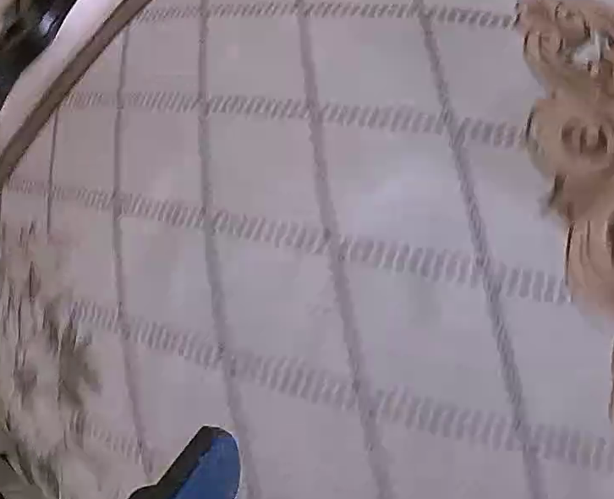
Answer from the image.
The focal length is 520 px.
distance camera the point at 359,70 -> 197 mm
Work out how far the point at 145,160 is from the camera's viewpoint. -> 228 mm
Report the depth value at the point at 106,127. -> 244 mm
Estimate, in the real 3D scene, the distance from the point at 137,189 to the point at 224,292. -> 70 mm
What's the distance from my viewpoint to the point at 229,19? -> 229 mm
